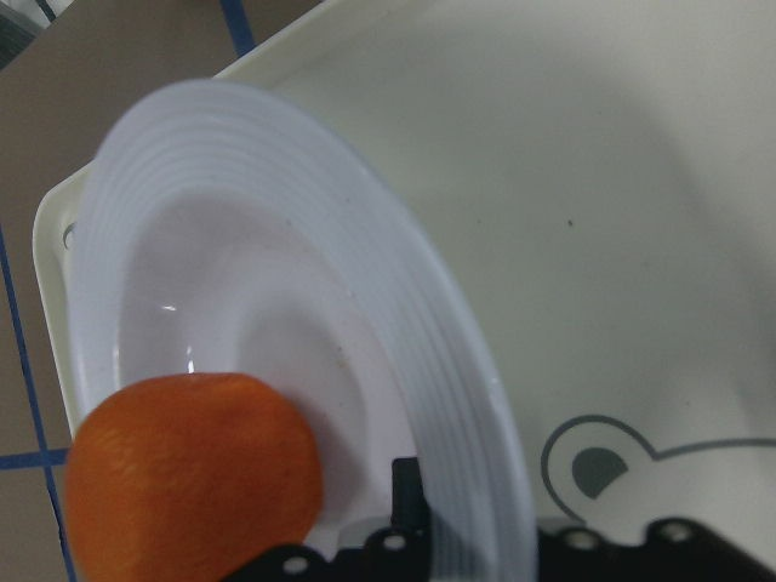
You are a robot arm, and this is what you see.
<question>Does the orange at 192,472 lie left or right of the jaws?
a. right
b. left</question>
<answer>b.</answer>
